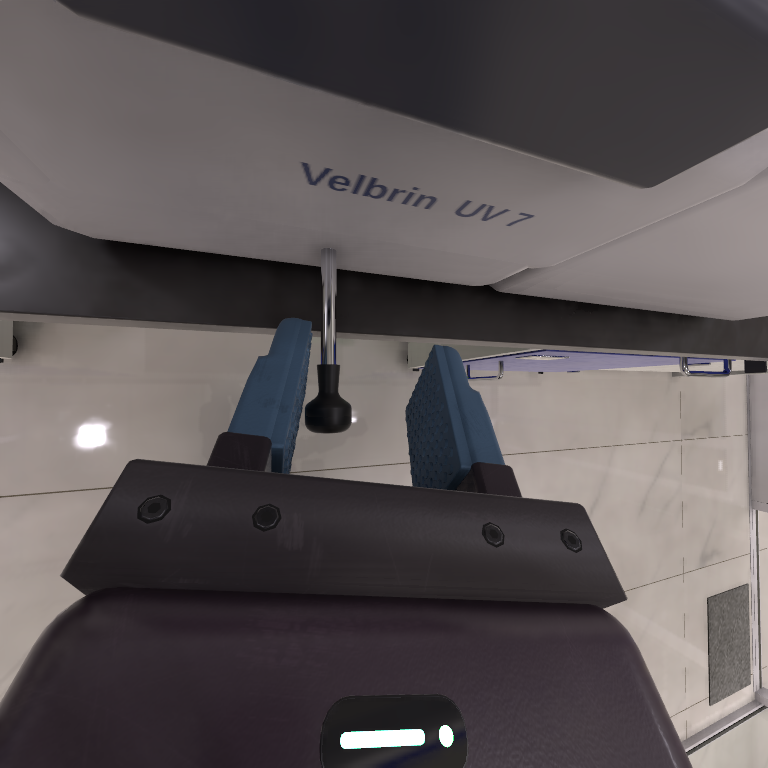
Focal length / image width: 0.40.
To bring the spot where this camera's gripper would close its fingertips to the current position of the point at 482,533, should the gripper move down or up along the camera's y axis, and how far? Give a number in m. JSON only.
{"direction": "down", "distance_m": 0.034}

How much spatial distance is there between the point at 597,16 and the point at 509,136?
19 mm

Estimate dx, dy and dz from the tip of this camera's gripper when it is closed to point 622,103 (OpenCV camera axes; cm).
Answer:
(4.5, -3.9, -7.8)

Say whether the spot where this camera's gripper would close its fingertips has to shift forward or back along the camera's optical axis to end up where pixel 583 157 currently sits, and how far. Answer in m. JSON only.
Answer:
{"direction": "back", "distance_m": 0.066}

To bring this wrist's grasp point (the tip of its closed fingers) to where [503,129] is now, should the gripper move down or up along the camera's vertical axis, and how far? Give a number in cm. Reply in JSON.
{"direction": "up", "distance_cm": 3.9}

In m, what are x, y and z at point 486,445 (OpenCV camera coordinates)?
(0.028, 0.017, 0.091)

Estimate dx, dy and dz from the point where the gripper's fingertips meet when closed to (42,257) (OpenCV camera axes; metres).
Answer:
(-0.128, -0.045, 0.002)

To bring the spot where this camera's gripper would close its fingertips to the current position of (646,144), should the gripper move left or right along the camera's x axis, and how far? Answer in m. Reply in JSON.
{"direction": "right", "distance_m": 0.056}

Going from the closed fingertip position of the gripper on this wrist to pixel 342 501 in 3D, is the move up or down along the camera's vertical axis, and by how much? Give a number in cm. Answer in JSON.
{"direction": "down", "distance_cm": 2.7}

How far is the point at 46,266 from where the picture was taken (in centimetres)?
13.3

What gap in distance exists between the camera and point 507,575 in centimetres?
6.1

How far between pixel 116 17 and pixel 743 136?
0.321 ft

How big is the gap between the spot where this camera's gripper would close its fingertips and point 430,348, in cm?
73.5

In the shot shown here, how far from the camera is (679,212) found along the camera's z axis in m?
0.106

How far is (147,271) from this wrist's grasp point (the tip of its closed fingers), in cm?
10.5

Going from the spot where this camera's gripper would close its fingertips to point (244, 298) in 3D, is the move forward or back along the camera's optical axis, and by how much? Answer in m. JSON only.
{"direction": "forward", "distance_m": 0.027}

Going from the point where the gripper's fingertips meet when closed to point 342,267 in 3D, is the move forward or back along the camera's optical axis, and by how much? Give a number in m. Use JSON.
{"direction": "forward", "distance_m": 0.019}

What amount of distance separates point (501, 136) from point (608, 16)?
20mm

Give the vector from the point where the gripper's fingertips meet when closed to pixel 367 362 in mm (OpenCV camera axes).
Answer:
(-42, -60, 886)

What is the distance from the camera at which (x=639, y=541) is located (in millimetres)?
1421
